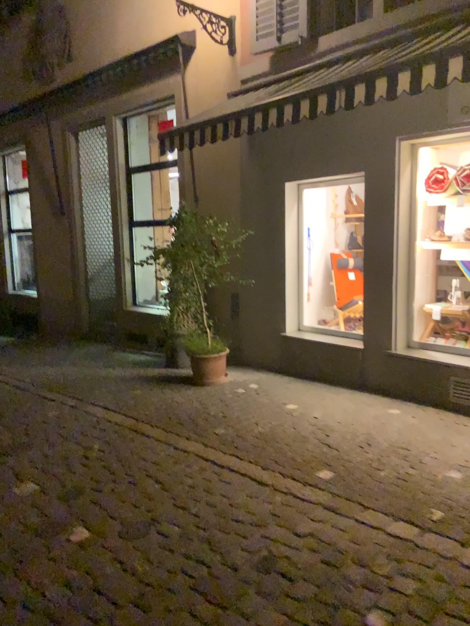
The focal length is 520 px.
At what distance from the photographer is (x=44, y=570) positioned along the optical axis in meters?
2.64

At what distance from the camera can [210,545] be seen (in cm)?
283

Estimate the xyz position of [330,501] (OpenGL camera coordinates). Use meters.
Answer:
(0.60, -1.21, -3.23)

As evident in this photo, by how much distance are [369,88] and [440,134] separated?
1275 mm

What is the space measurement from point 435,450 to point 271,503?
1381 millimetres

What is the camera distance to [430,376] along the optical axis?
4.75 m

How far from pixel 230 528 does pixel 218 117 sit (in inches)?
138

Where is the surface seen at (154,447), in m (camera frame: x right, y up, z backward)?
(-0.65, -1.16, -4.28)

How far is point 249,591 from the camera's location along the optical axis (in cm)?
241

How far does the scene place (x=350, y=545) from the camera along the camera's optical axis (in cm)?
277

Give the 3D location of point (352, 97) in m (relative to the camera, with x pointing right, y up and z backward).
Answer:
(0.83, 1.45, -3.64)

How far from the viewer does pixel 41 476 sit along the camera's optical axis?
148 inches

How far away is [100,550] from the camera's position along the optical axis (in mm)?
2811

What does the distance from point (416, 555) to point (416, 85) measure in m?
2.73

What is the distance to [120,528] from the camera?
3041 mm

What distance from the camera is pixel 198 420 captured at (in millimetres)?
4820

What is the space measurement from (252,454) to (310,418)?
879 mm

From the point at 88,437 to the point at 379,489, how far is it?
249cm
